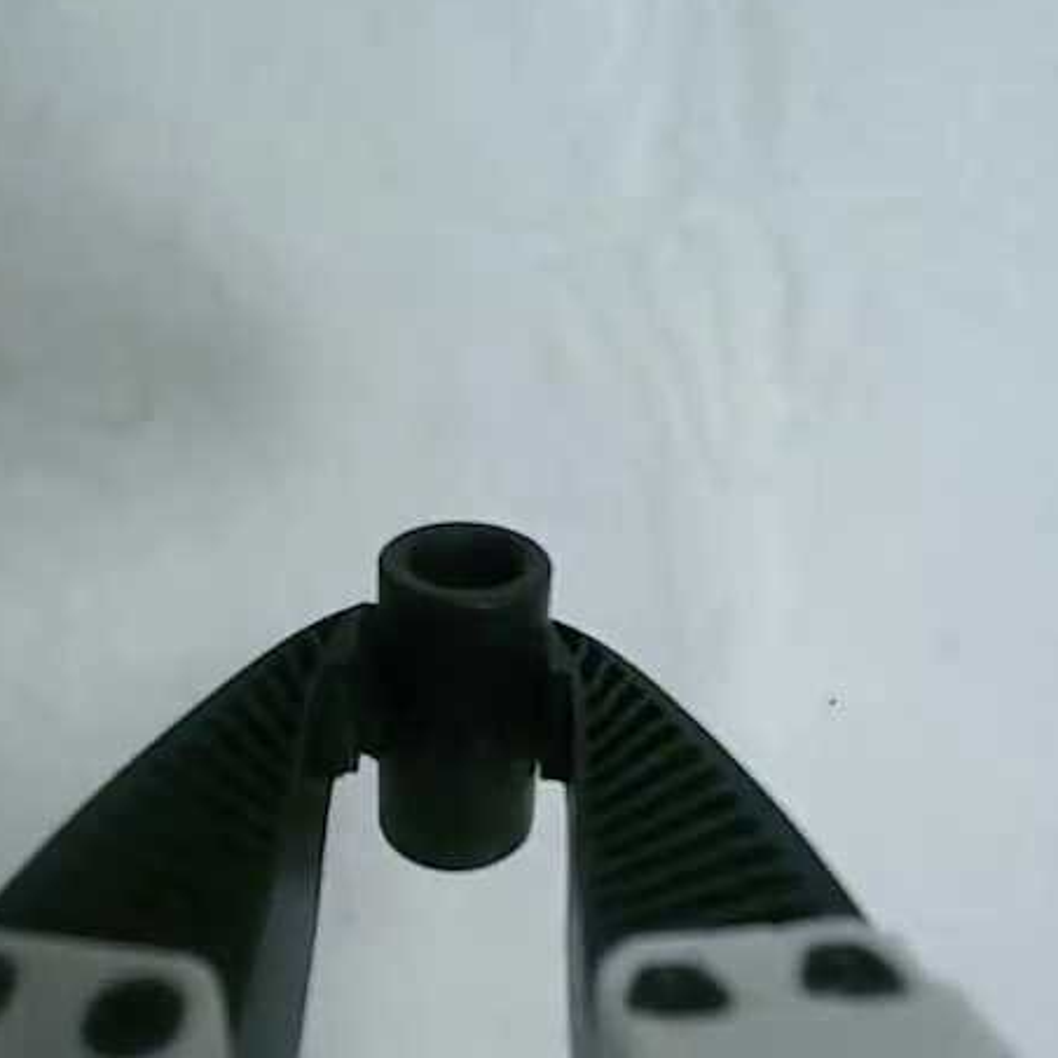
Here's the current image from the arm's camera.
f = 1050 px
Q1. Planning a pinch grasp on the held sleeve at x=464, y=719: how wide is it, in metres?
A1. 0.020 metres.

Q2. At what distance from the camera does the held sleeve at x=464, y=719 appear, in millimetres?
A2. 120 millimetres.

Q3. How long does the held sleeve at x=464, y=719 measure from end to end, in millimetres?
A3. 43 millimetres.

